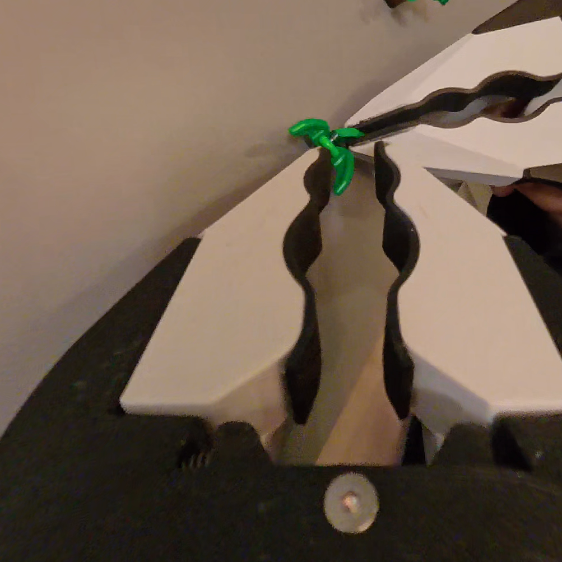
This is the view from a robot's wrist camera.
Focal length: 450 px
i need the depth for point (x=552, y=47)
15.0 cm
point (x=394, y=54) or point (x=233, y=96) nearer to camera
point (x=233, y=96)
Guess how far point (x=363, y=190) is from the lens.
18.1 cm
In the actual world, point (x=9, y=326) is how far from point (x=368, y=291)?
11.8 cm
How far does point (x=368, y=291) lie from the point of view of this shot?
18.2 cm
For this image, is point (x=9, y=326) less than 15 cm away from the camera? Answer yes or no.
yes
